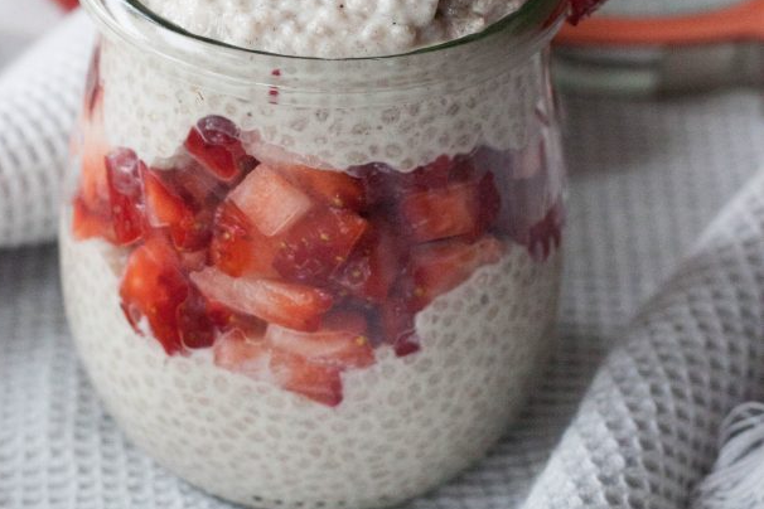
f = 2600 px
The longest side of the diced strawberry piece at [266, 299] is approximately 22 mm.
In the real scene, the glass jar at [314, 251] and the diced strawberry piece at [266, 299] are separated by 13 mm, point to point.
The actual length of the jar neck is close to 71 mm.
